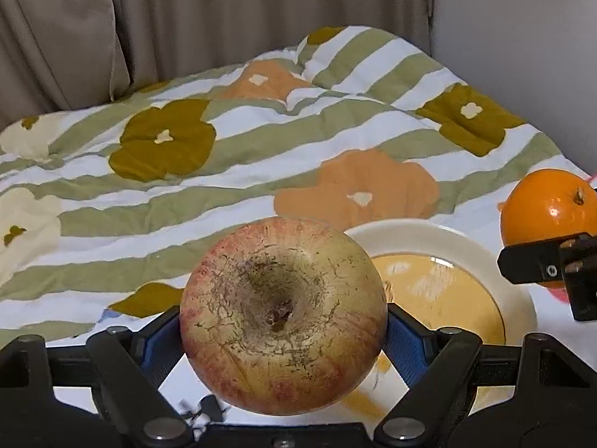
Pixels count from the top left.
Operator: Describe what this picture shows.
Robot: A black gripper holds a reddish-yellow apple above a bed with a striped, flowered cover, with a plate behind it and an orange held by another black gripper at the right.
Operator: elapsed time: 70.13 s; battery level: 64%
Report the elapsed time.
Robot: The elapsed time is 70.13 s.
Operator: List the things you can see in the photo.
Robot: There is an apple, an orange, a plate, a striped floral quilt, curtains and black gripper parts.
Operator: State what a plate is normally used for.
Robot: A plate is normally used for holding or serving food.
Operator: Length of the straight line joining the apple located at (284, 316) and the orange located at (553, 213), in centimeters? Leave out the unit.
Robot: 13.0
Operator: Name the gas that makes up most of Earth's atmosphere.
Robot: Nitrogen makes up most of Earth's atmosphere.
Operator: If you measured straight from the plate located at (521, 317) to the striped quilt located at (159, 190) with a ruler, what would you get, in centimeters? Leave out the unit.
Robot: 68.6
